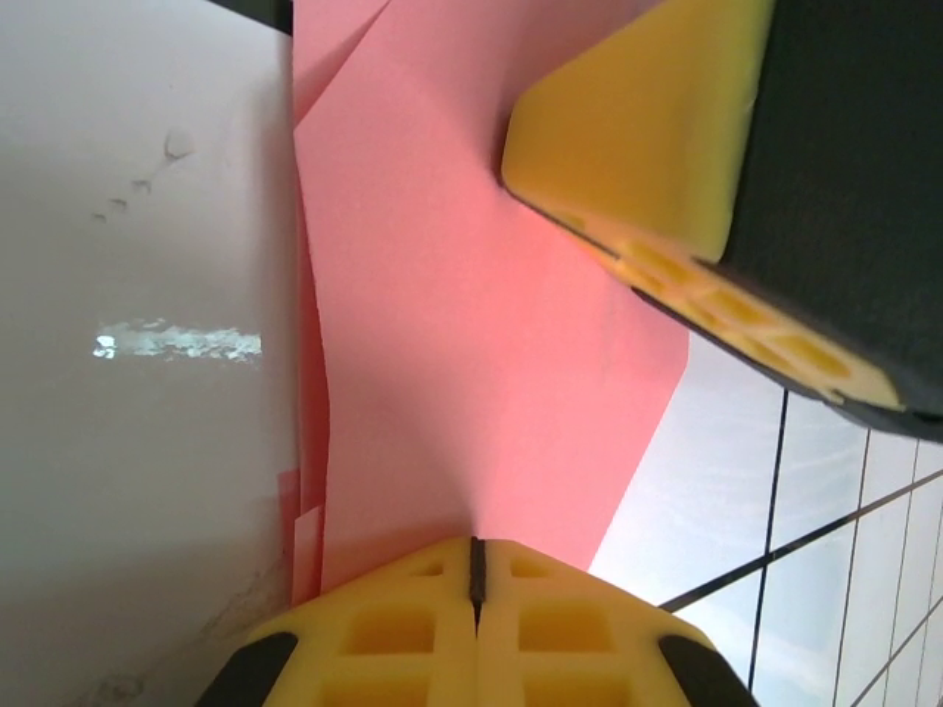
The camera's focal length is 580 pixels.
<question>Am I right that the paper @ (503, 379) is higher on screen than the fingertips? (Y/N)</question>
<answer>Y</answer>
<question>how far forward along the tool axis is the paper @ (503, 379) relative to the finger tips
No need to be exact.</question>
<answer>0.02 m</answer>
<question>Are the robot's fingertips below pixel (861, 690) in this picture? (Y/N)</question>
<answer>N</answer>
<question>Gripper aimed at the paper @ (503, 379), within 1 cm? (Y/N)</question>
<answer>N</answer>
